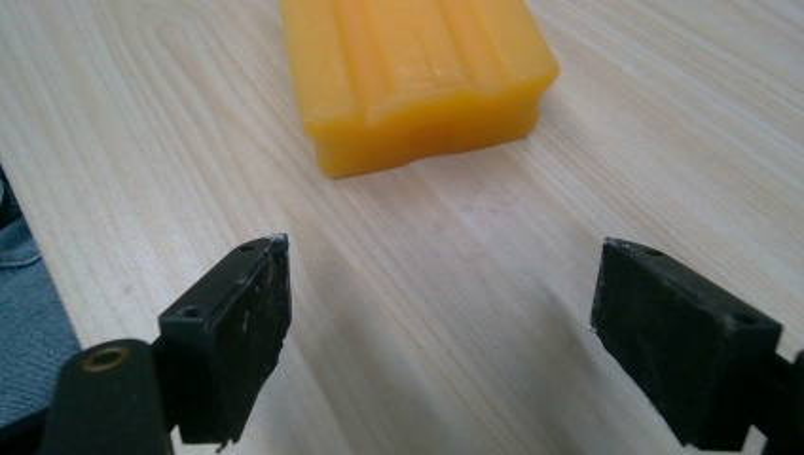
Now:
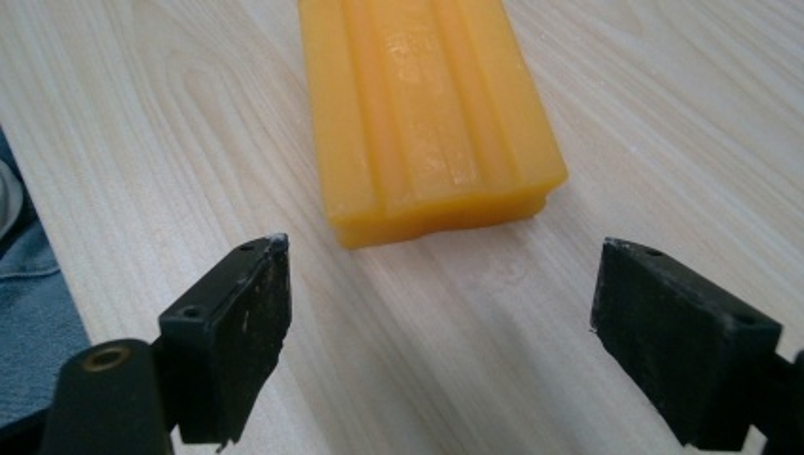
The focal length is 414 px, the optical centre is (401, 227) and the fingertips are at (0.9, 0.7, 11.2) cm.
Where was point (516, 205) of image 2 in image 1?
[507, 115]
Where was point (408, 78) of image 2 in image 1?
out of view
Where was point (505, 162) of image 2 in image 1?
[489, 57]
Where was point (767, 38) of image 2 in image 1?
out of view
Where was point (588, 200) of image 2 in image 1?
[584, 118]
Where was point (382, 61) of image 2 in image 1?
out of view
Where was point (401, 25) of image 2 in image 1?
out of view
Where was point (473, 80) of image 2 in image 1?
out of view
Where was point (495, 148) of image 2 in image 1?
[477, 42]
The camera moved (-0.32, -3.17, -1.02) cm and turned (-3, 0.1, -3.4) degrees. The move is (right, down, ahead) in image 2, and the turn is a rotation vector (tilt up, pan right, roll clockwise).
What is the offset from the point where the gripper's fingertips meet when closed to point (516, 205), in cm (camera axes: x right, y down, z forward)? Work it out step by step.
Same point in image 1: (507, 115)
Lens distortion: small
Corrected for the turn = (507, 115) rotated by (3, -0.1, 3.4) degrees = (515, 98)
Disparity in y = 98 - 205 = -107 px
Pixels from centre = 98 - 227 = -129 px
Depth = (focal length × move down - pixels from centre × move ahead) / disparity = (414 × (-3.17) - (-129) × (-1.02)) / (-107) = (-1312.38 - 131.58) / (-107) = -1443.96 / (-107) = 13.5 cm
Right of the camera = (x - centre x) × depth / focal length = (516 - 401) × 13.5 / 414 = 3.8 cm
Down from the camera = (y - centre y) × depth / focal length = (205 - 227) × 13.5 / 414 = -0.7 cm
Offset = (right, down, depth) - fingertips = (3.8, -0.7, 13.5) - (0.9, 0.7, 11.2) = (2.9, -1.4, 2.3) cm
Between the fingers? no
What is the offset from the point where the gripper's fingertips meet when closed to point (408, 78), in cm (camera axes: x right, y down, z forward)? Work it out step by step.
Same point in image 1: out of view, so can't triangulate
Depth by eye ≈ 13.3 cm
Right of the camera = (x - centre x) × depth / focal length = (408 - 401) × 13.3 / 414 = 0.2 cm
Down from the camera = (y - centre y) × depth / focal length = (78 - 227) × 13.3 / 414 = -4.8 cm
Offset = (right, down, depth) - fingertips = (0.2, -4.8, 13.3) - (0.9, 0.7, 11.2) = (-0.7, -5.5, 2.1) cm
Between the fingers? no
